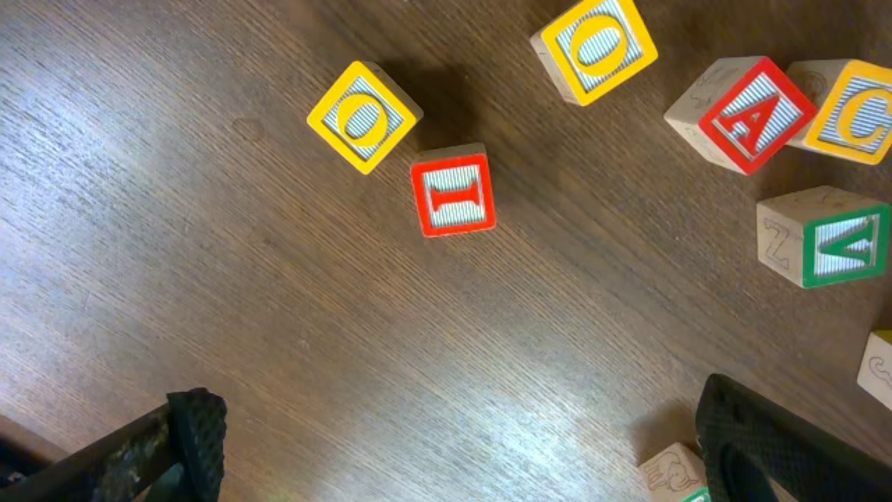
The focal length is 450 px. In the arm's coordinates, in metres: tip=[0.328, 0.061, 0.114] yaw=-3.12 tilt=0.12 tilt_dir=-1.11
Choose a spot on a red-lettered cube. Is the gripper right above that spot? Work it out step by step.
Red-lettered cube: at (450, 169)
Going straight down, the gripper lands at: (459, 234)
Error right in the image ~ -0.003 m
Error up in the image ~ 0.035 m
Image right, in the arm's axes = (cos(yaw), sin(yaw)) = (cos(-3.12), sin(-3.12)) = (-1.000, -0.022)
Image up, in the arm's axes = (-sin(yaw), cos(yaw)) = (0.022, -1.000)
Move = error right * image right + error up * image up = -0.003 * (-1.000, -0.022) + 0.035 * (0.022, -1.000) = (0.004, -0.035) m
New position = tip + move = (0.328, 0.061) + (0.004, -0.035) = (0.332, 0.026) m
Length of the move = sqrt(0.004**2 + (-0.035)**2) = 0.035 m
Lined up (within 0.02 m)? 0.035 >= 0.02, so no
